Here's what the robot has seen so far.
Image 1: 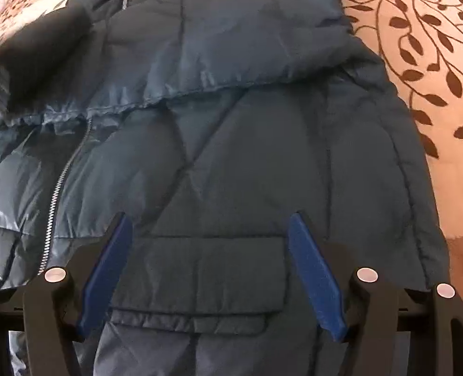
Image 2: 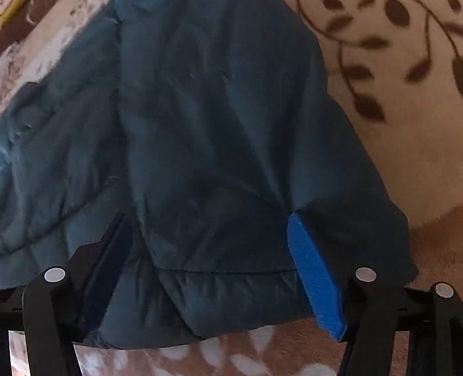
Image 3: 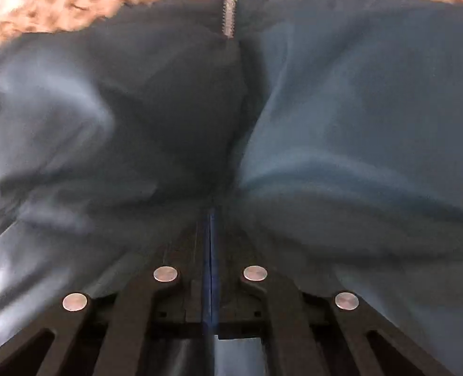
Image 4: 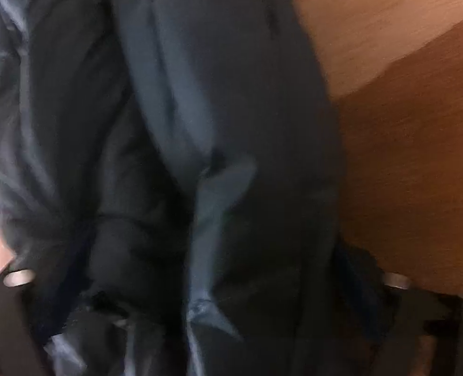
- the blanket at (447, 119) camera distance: 7.8 centimeters
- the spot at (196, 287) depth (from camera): 6.6 centimeters
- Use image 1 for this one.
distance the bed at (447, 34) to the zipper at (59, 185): 40.8 centimeters
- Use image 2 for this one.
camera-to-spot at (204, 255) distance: 14.3 centimeters
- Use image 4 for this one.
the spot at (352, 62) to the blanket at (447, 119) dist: 4.6 centimeters
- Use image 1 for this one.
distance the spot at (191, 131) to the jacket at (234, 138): 3.4 centimeters
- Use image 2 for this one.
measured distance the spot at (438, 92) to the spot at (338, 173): 9.3 centimeters
